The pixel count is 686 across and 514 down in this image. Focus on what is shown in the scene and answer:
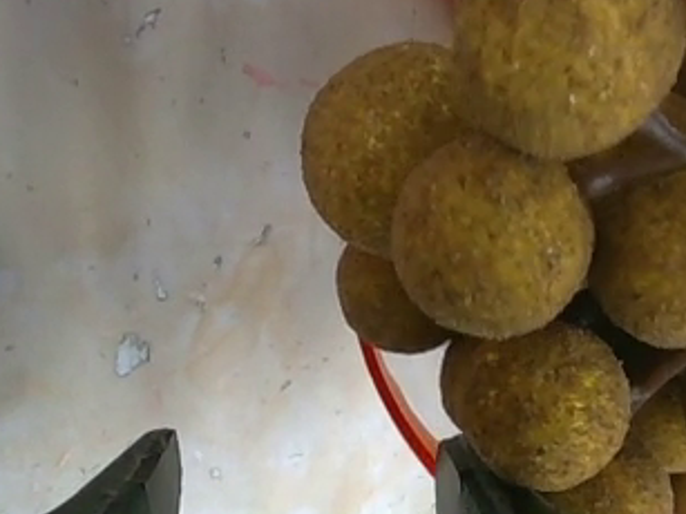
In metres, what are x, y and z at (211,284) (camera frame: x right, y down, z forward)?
(-0.029, 0.006, 0.191)

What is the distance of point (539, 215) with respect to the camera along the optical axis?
9.2cm

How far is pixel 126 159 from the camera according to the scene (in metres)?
0.172

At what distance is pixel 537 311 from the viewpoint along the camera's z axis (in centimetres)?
9.6

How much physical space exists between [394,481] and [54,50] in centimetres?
15.4

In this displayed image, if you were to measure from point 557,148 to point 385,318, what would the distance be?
0.130 ft

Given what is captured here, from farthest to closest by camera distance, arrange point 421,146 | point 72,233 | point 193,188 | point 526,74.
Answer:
point 193,188
point 72,233
point 421,146
point 526,74

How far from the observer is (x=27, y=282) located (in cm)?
15.7

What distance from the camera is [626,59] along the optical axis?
0.083m

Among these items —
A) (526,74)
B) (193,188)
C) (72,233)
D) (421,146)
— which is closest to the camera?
(526,74)

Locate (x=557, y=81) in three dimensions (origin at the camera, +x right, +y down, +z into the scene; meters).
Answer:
(0.020, -0.016, 0.084)

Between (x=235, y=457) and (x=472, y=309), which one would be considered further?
(x=235, y=457)

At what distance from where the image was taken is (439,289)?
96 millimetres

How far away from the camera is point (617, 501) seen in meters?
0.117

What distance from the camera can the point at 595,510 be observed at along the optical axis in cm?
11.7

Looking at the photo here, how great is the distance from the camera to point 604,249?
0.339 feet

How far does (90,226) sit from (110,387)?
3.3 centimetres

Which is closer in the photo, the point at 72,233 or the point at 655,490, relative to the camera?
the point at 655,490

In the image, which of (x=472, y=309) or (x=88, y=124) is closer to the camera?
(x=472, y=309)

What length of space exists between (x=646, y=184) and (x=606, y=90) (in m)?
0.020

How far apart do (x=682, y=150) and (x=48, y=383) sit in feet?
0.387

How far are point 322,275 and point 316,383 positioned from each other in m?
0.027

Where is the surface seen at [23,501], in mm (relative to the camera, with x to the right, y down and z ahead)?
(-61, 46, 159)
